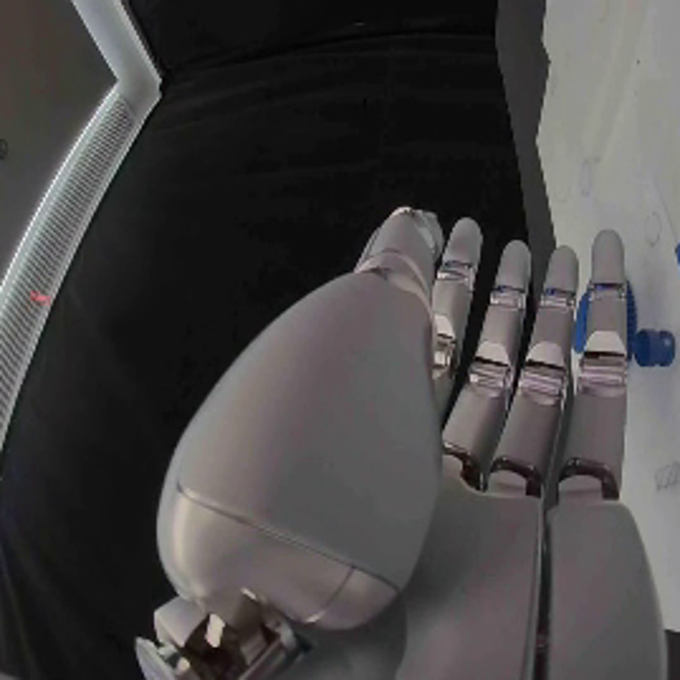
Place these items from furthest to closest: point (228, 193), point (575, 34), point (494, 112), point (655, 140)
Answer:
point (228, 193)
point (494, 112)
point (575, 34)
point (655, 140)

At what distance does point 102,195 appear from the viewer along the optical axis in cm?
133.2

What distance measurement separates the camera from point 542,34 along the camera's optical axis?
0.232m

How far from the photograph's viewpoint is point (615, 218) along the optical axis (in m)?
0.151

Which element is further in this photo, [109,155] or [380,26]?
[109,155]

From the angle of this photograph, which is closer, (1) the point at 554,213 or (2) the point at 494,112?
(1) the point at 554,213

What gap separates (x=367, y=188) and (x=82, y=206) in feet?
4.338

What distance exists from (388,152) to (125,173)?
1.223 meters

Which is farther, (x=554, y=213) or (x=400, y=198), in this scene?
(x=400, y=198)

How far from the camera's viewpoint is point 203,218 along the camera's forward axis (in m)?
1.047

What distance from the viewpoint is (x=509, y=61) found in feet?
1.342

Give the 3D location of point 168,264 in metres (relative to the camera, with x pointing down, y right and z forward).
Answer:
(-0.181, -0.563, 1.035)

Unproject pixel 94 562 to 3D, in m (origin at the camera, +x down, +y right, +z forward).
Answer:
(0.547, -0.705, 0.805)

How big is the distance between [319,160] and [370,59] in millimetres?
419

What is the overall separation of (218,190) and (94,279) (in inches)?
23.82

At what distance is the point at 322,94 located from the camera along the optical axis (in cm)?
106.1

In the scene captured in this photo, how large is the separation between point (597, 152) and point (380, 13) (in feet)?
3.980

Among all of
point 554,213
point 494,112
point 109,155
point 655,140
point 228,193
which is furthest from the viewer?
point 109,155

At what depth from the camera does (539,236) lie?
320 millimetres

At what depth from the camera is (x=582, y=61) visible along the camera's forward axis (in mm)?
155

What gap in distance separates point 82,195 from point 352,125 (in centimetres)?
125.8

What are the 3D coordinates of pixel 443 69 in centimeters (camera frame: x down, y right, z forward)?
(-70.0, 34.0, 94.2)

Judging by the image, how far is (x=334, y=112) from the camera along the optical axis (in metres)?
1.012
